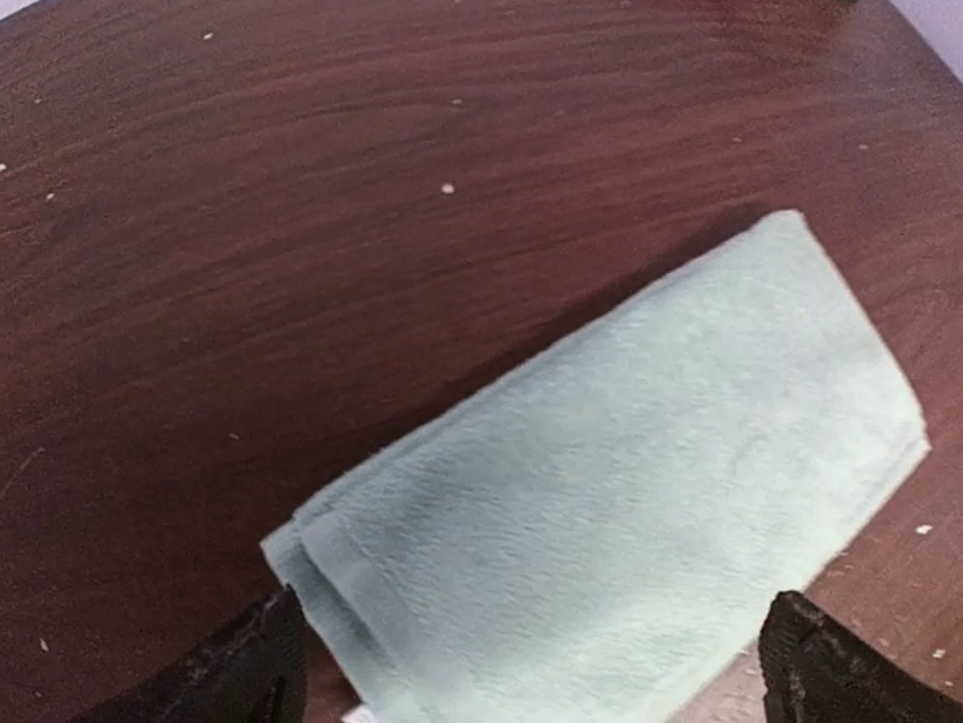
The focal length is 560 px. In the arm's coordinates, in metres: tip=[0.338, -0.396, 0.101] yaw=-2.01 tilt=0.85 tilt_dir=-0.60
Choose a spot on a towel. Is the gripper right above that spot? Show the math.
Towel: pixel (565, 553)
Going straight down, the gripper lands at: (493, 608)
Offset right in the picture ~ 0.022 m
Offset up in the picture ~ 0.018 m
Picture right, in the arm's axes = (cos(yaw), sin(yaw)) = (cos(-2.01), sin(-2.01)) = (-0.425, -0.905)
Picture up, in the arm's axes = (-sin(yaw), cos(yaw)) = (0.905, -0.425)
Move = offset right * picture right + offset up * picture up = 0.022 * (-0.425, -0.905) + 0.018 * (0.905, -0.425) = (0.007, -0.028) m
Goal = tip + move = (0.338, -0.396) + (0.007, -0.028) = (0.345, -0.424) m
Distance to move = sqrt(0.007**2 + (-0.028)**2) = 0.029 m
Lined up (within 0.02 m)? 0.029 >= 0.02, so no
